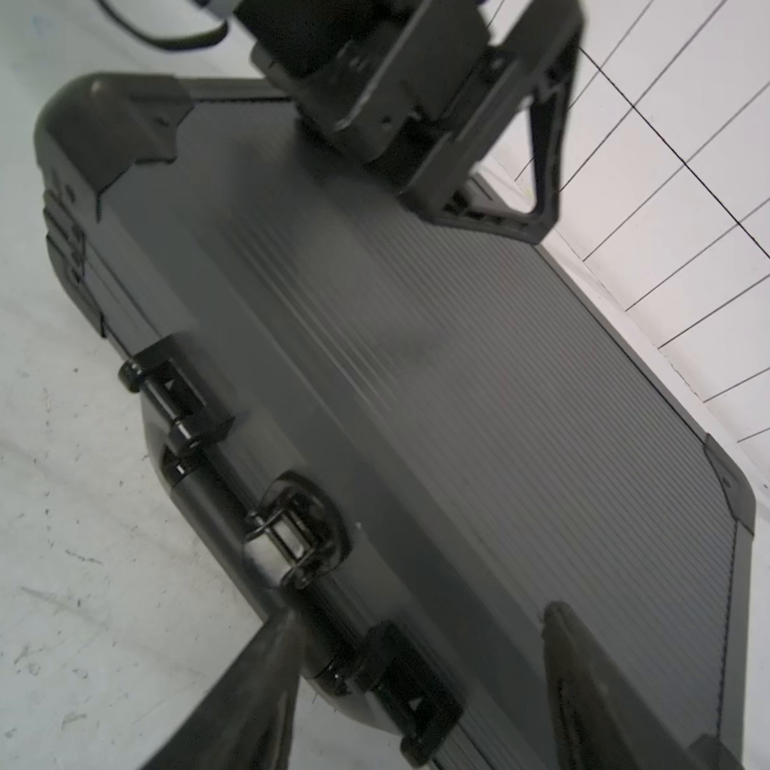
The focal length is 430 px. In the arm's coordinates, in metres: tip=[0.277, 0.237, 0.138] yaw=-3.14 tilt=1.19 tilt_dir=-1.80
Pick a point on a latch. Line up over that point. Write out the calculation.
Latch: pixel (407, 694)
Spot straight below the gripper: (283, 687)
Offset right in the image ≈ 0.023 m
Offset up in the image ≈ -0.006 m
Image right, in the arm's axes = (cos(yaw), sin(yaw)) = (cos(-3.14), sin(-3.14)) = (-1.000, -0.002)
Image up, in the arm's axes = (-sin(yaw), cos(yaw)) = (0.002, -1.000)
Move = offset right * image right + offset up * image up = 0.023 * (-1.000, -0.002) + (-0.006) * (0.002, -1.000) = (-0.023, 0.006) m
Target = tip + move = (0.277, 0.237) + (-0.023, 0.006) = (0.254, 0.243) m
Distance to move = sqrt((-0.023)^2 + 0.006^2) = 0.024 m
Lined up to begin with (within 0.02 m)? 0.024 >= 0.02, so no
